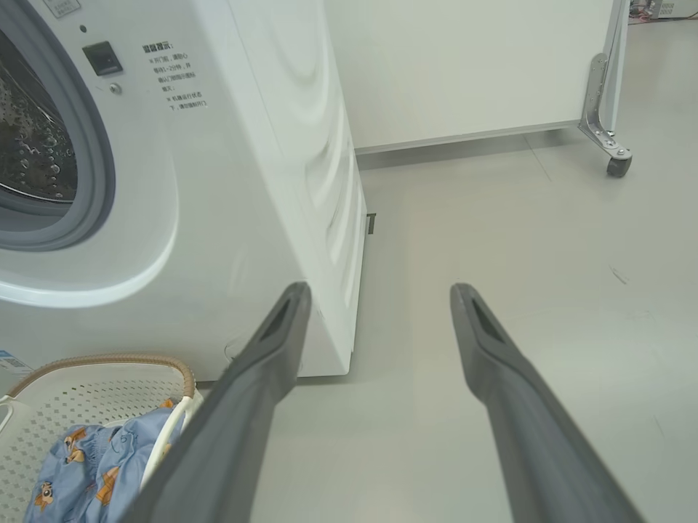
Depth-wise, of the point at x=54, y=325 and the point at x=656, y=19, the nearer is the point at x=54, y=325.
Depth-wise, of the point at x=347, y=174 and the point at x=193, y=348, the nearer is the point at x=193, y=348.
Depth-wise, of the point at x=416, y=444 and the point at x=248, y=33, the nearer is the point at x=248, y=33.
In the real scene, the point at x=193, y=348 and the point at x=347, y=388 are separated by 22 cm, point to point.
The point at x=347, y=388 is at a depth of 52 cm.
